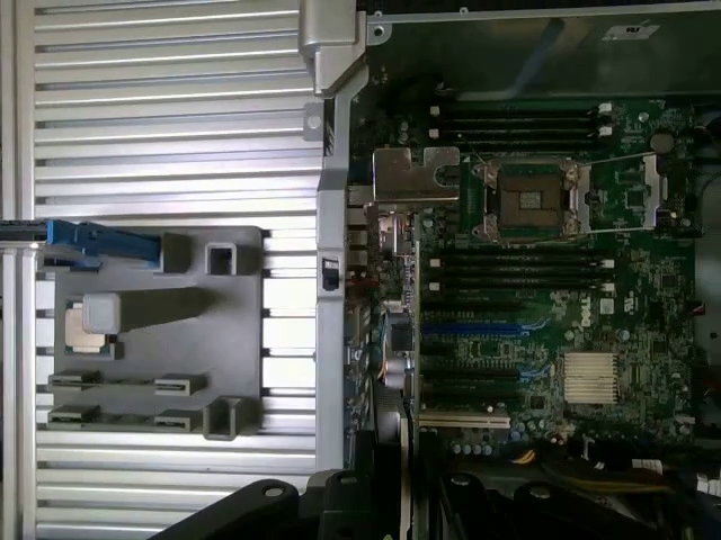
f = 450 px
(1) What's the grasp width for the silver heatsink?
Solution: 1.7 inches
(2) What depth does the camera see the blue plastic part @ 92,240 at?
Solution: 12.6 inches
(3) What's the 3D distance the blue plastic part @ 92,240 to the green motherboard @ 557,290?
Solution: 15.0 inches
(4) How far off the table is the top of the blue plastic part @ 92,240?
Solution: 6.5 inches
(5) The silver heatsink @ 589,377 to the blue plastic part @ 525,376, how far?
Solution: 2.1 inches
